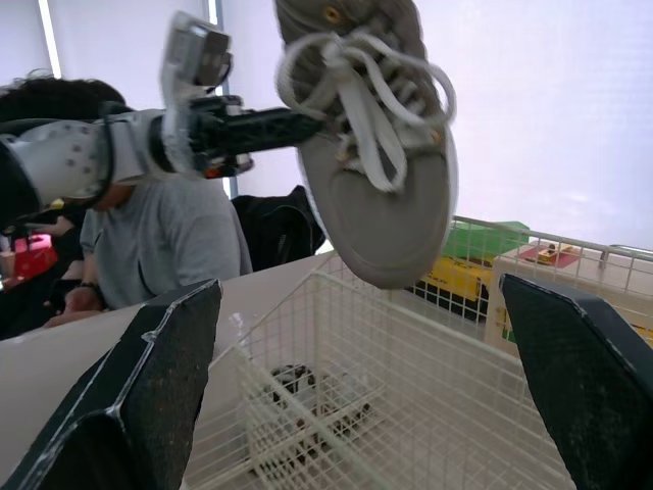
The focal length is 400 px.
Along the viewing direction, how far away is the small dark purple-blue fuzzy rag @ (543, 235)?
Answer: Can't see any small dark purple-blue fuzzy rag
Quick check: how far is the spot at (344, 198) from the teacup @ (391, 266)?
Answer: Teacup not visible
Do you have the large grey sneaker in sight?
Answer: Yes
